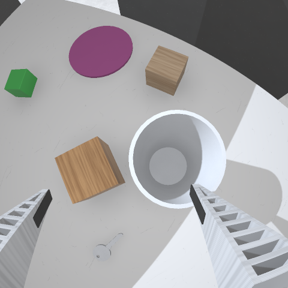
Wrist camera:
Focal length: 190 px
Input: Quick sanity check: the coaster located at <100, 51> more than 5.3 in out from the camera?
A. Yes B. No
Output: A. Yes
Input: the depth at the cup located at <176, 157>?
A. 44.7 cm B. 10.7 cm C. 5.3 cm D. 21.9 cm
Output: D. 21.9 cm
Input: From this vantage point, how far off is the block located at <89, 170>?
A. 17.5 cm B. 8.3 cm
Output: A. 17.5 cm
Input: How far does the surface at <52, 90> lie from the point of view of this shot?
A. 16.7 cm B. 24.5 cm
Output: B. 24.5 cm
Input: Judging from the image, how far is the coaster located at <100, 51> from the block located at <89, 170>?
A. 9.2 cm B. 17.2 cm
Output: B. 17.2 cm
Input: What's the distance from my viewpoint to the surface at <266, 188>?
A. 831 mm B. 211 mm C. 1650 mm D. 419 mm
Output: B. 211 mm
